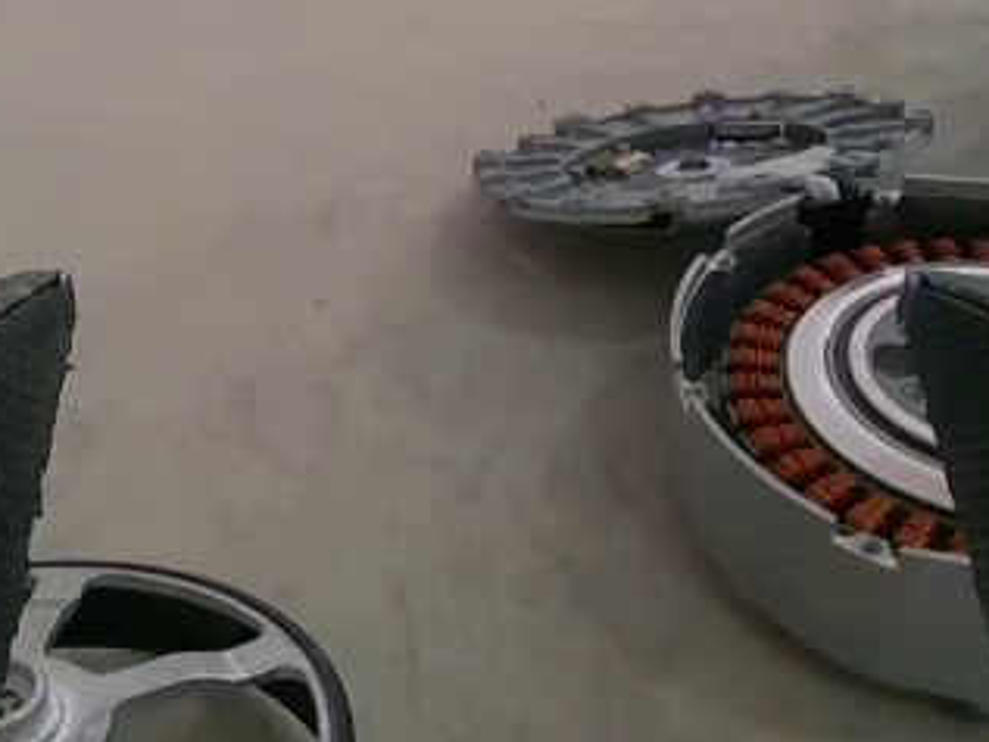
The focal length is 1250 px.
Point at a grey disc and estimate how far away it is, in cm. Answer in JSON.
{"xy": [703, 160], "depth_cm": 26.5}
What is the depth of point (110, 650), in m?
0.17
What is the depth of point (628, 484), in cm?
20.9
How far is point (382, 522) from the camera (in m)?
0.21
